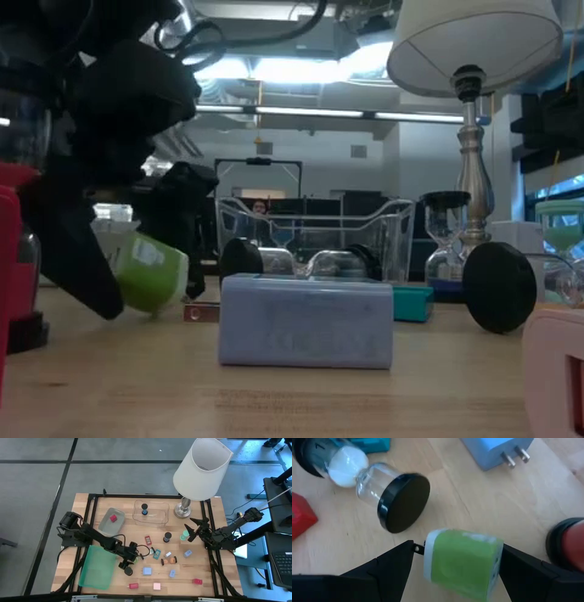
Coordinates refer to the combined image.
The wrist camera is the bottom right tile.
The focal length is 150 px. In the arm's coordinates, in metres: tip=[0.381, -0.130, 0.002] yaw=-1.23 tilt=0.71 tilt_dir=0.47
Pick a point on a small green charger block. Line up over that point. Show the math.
Small green charger block: at (463, 563)
Where the gripper would land: (453, 547)
Offset right in the picture ≈ 0.005 m
Offset up in the picture ≈ -0.015 m
Picture right, in the arm's axes = (cos(yaw), sin(yaw)) = (cos(-1.23), sin(-1.23)) = (0.334, -0.942)
Picture up, in the arm's axes = (-sin(yaw), cos(yaw)) = (0.942, 0.334)
Move = offset right * picture right + offset up * picture up = 0.005 * (0.334, -0.942) + (-0.015) * (0.942, 0.334) = (-0.012, -0.010) m
Target = tip + move = (0.381, -0.130) + (-0.012, -0.010) = (0.369, -0.140) m
Distance to move = sqrt((-0.012)^2 + (-0.010)^2) = 0.016 m
Lined up already (within 0.02 m)? 0.016 < 0.02, so yes
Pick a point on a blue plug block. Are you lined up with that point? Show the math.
Blue plug block: at (495, 451)
Where the gripper would land: (453, 547)
Offset right in the picture ≈ 0.035 m
Offset up in the picture ≈ 0.069 m
Picture right, in the arm's axes = (cos(yaw), sin(yaw)) = (cos(-1.23), sin(-1.23)) = (0.334, -0.942)
Picture up, in the arm's axes = (-sin(yaw), cos(yaw)) = (0.942, 0.334)
Move = offset right * picture right + offset up * picture up = 0.035 * (0.334, -0.942) + 0.069 * (0.942, 0.334) = (0.077, -0.010) m
Target = tip + move = (0.381, -0.130) + (0.077, -0.010) = (0.458, -0.140) m
Distance to move = sqrt(0.077^2 + (-0.010)^2) = 0.078 m
Lined up (within 0.02 m)? 0.078 >= 0.02, so no
